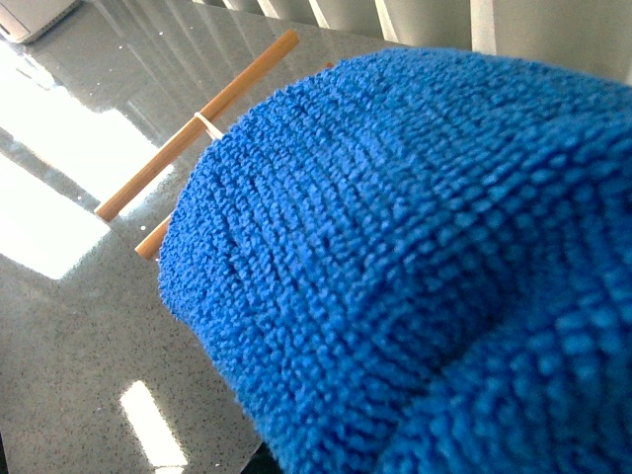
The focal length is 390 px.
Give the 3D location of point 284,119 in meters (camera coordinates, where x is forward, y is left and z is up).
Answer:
(0.088, 0.007, 0.027)

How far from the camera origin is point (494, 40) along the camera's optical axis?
42.6 cm

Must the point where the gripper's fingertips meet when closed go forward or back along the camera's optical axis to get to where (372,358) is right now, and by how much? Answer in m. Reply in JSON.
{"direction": "back", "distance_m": 0.042}

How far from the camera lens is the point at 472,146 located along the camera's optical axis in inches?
2.55

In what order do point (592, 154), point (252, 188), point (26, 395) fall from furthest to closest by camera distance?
point (26, 395), point (252, 188), point (592, 154)

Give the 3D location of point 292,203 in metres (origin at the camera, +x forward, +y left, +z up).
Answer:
(0.074, 0.004, 0.007)

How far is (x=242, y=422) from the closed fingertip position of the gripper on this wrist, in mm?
265

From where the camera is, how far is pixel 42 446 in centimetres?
37.9

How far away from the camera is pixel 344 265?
0.211 ft

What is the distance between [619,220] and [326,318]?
0.143ft

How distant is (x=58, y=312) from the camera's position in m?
0.480

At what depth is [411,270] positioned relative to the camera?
2.32 inches

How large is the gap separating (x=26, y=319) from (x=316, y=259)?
1.888ft

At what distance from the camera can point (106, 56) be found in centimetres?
90.2

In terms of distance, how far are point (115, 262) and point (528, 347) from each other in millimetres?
523

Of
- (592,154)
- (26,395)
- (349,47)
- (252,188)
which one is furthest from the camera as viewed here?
(349,47)

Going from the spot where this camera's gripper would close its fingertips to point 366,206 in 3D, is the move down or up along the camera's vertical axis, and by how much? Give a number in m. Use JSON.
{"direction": "up", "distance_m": 0.028}

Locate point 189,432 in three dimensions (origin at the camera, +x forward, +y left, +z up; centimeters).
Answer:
(33.4, 10.9, -16.3)

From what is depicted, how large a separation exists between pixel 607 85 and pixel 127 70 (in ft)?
3.034

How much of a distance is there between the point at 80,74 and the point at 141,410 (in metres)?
0.859

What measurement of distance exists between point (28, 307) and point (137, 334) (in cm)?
21.0

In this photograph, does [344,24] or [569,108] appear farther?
[344,24]

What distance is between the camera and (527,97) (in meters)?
0.071

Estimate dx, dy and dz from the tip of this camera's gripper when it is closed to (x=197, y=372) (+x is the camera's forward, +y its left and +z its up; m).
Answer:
(0.263, 0.119, -0.099)

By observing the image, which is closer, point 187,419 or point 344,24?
point 187,419

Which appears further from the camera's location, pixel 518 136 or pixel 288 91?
pixel 288 91

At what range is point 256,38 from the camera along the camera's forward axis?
0.681 m
